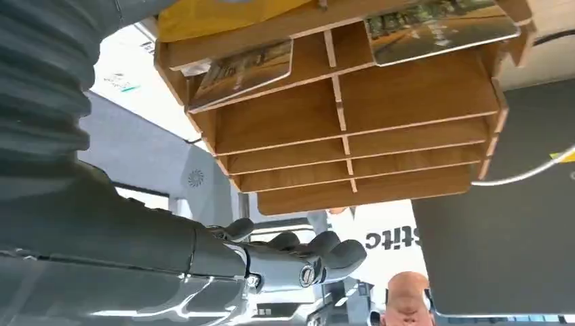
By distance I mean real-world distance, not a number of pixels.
How far is the spot at pixel (344, 97) to the spot at pixel (242, 79)? Roughly is fine. Tell me briefly.
=> Just about 10 cm.
Which one is more in the foreground, the spot at pixel (213, 77) or the spot at pixel (198, 81)? Tell me briefly.
=> The spot at pixel (213, 77), it seems.
camera to the spot at pixel (271, 190) distance pls
Roughly is fine. Tell me briefly.
=> About 29 cm.
Is the spot at pixel (242, 79) less than 6.7 cm out from the lens?
=> No.
How far apart are the spot at pixel (198, 81) and the spot at pixel (264, 79) in real space, point to point? Roughly is fine. Tell me briefly.
=> About 8 cm, straight-line.
Estimate how far from the lens the spot at pixel (264, 79) is. Roughly is fine. Tell me briefly.
=> Approximately 14 cm.
How far does the spot at pixel (271, 190) sit from the spot at pixel (213, 77)? Roughly is fine. Tell me briefly.
=> ~14 cm
Does the spot at pixel (344, 97) or the spot at pixel (223, 82) sit farther from the camera? Tell me briefly.
=> That's the spot at pixel (344, 97).
